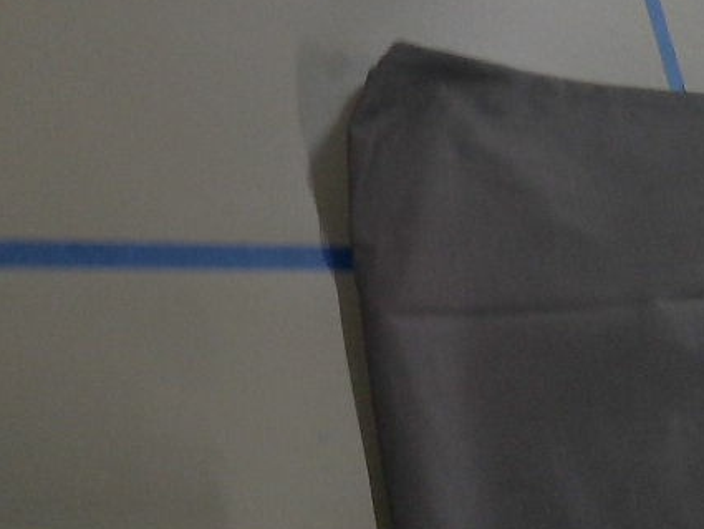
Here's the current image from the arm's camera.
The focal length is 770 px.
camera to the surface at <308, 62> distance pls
Close to 0.308 m.
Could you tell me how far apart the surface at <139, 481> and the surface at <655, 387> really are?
I'd say 0.201 m.
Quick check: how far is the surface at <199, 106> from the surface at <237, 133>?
Close to 0.017 m.
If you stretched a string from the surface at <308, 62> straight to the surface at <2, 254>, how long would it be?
My estimate is 0.135 m.
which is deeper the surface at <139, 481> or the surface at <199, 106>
The farther one is the surface at <199, 106>.
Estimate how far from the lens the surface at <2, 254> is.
0.246 m or so.
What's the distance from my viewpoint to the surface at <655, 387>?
Close to 0.306 m.
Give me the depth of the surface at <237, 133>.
Estimated at 0.287 m.
